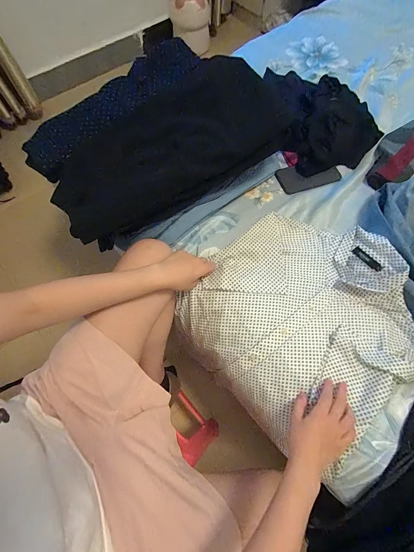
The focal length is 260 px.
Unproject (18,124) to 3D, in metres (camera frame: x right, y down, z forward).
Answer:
(-0.967, -0.781, 1.329)

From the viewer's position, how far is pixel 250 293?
1.781 ft

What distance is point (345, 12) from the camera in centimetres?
96.0

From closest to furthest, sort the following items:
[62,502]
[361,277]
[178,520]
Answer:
[62,502] → [178,520] → [361,277]

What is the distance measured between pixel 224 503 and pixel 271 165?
704 mm

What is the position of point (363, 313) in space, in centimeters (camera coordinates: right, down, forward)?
(32.0, 7.6, 53.3)

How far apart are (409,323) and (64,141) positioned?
33.26 inches

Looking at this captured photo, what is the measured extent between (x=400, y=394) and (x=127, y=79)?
2.889ft

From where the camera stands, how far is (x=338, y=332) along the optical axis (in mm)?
515

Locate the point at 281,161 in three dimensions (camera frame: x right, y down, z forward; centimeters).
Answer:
(19.5, -30.0, 67.1)

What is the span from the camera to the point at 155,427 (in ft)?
1.590

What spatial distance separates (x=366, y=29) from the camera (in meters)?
0.918

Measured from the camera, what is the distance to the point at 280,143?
0.648 m

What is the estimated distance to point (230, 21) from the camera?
1719 mm

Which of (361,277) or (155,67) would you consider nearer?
(361,277)

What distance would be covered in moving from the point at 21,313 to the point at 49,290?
0.045 m

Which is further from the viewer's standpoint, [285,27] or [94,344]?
[285,27]

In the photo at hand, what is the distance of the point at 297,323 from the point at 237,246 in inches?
8.00

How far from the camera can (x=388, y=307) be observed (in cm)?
52.8

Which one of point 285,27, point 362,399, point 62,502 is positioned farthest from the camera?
point 285,27

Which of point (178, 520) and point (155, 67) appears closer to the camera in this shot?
point (178, 520)

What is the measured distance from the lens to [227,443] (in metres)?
0.960

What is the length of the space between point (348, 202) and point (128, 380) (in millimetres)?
638
